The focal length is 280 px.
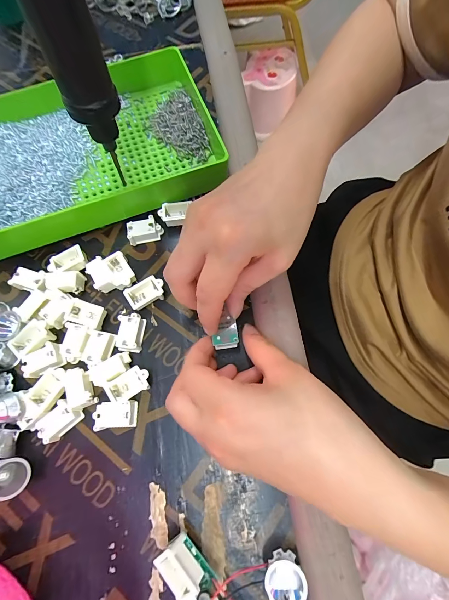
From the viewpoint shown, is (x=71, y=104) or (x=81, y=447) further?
(x=81, y=447)

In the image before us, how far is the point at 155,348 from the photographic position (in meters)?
0.221

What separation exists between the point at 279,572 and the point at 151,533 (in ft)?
0.271

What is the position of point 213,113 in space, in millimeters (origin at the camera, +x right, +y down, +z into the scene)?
(-11, -192, 290)

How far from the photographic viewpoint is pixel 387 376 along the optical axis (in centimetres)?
27.5

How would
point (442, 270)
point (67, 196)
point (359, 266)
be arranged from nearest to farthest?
point (442, 270), point (67, 196), point (359, 266)

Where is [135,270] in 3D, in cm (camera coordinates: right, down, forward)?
(-7.7, -2.6, 24.4)

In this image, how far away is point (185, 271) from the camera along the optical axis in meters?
0.174

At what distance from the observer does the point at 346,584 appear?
0.535ft

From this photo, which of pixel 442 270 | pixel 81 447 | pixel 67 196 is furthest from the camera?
pixel 67 196

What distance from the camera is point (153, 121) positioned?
272 millimetres

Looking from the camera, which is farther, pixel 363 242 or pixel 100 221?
pixel 363 242

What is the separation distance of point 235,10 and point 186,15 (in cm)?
71.9

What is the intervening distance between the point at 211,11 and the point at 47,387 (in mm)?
436

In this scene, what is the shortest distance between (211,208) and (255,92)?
1109 millimetres

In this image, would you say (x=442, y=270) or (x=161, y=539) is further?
(x=442, y=270)

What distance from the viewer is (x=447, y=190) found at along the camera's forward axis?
21.4 centimetres

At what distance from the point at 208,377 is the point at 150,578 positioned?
5.22 inches

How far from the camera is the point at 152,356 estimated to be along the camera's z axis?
0.718 feet

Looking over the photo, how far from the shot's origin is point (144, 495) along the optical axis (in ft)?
0.624

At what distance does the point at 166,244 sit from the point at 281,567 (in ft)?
0.789

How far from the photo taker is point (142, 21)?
33.4 centimetres

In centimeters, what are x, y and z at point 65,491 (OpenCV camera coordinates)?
(-10.9, 13.1, 19.3)
